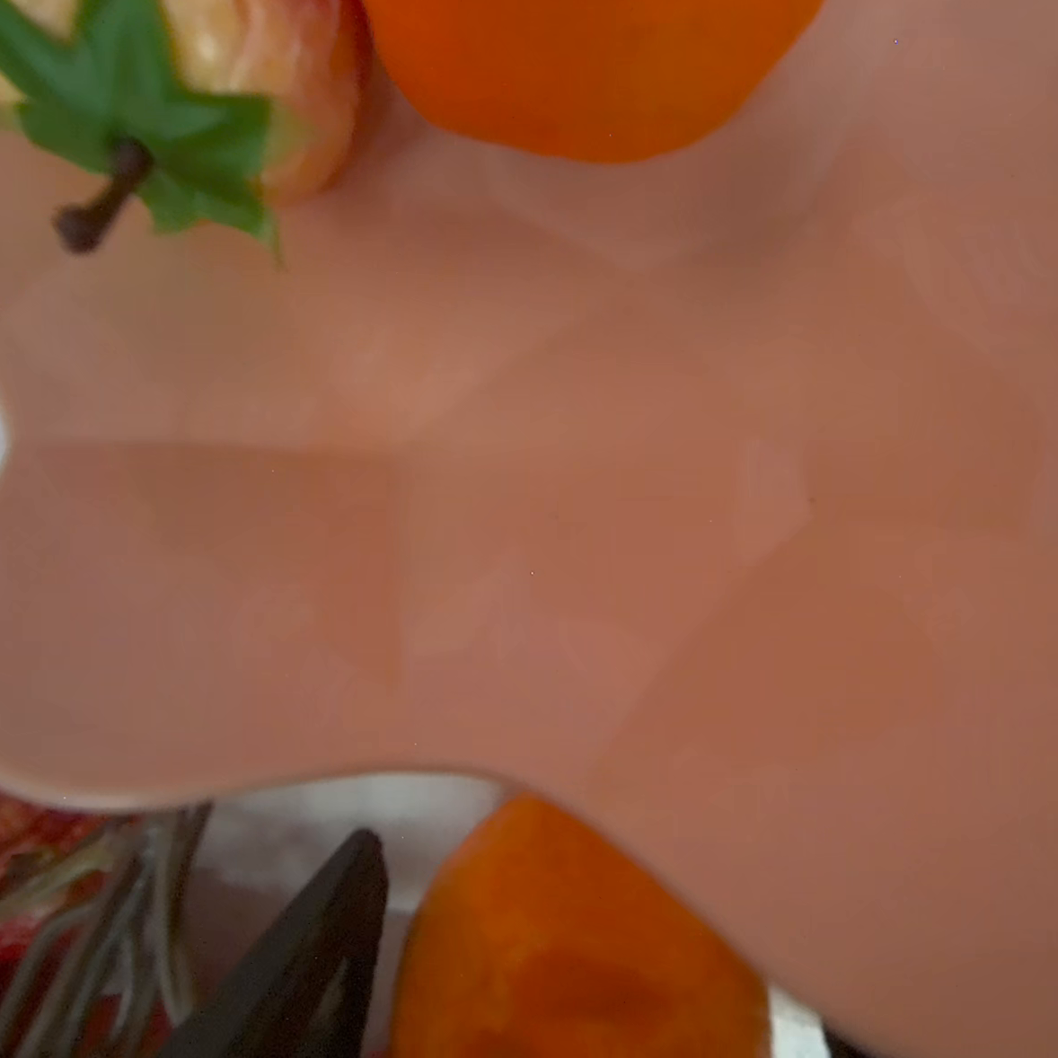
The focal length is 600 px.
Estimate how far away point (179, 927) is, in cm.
10.1
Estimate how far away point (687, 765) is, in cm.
6.1
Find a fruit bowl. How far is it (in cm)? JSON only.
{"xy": [859, 490], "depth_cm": 8.1}
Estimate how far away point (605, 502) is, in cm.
8.9
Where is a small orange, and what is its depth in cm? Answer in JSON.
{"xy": [559, 67], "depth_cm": 7.6}
